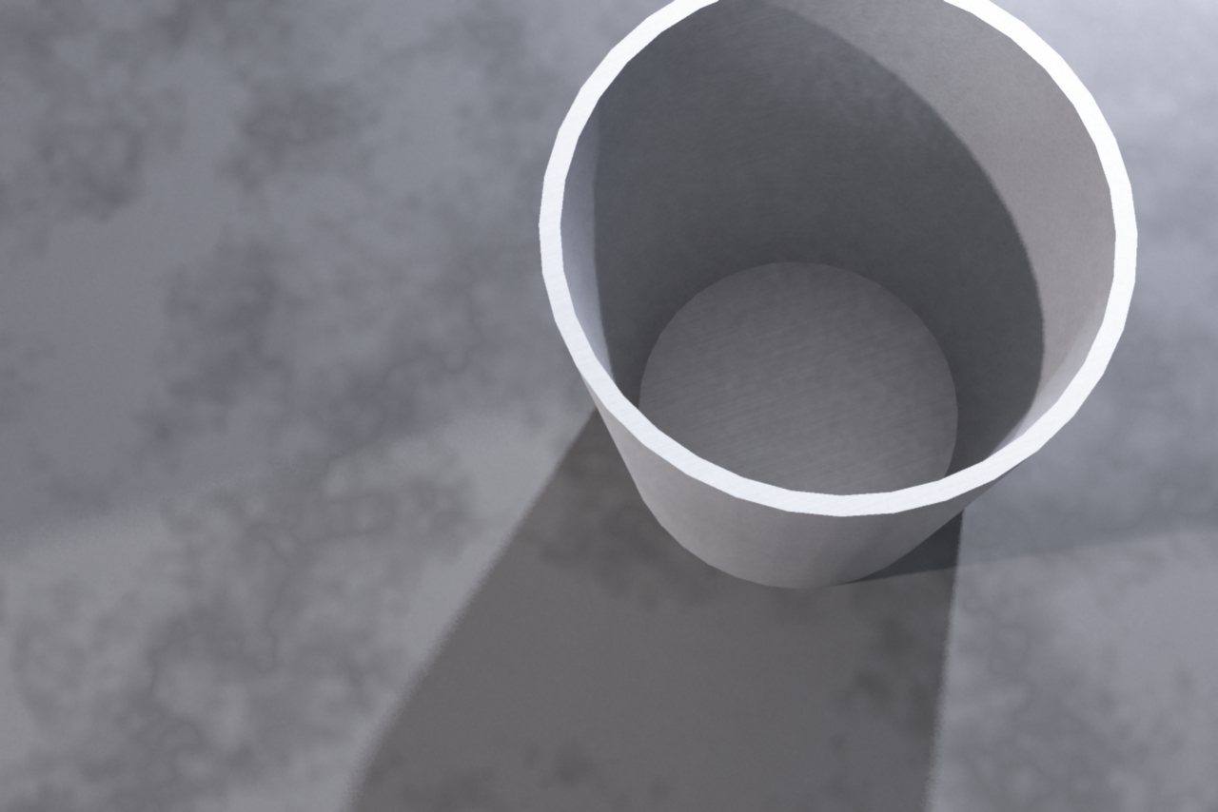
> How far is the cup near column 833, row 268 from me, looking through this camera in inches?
21.0
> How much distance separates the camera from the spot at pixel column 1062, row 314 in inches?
18.4
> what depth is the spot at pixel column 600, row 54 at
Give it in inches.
21.7
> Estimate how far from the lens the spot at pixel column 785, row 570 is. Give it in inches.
19.5
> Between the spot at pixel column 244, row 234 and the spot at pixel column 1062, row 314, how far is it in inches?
6.0
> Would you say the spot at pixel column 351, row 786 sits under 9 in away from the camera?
Nope.
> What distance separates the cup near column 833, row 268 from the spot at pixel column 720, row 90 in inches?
2.5
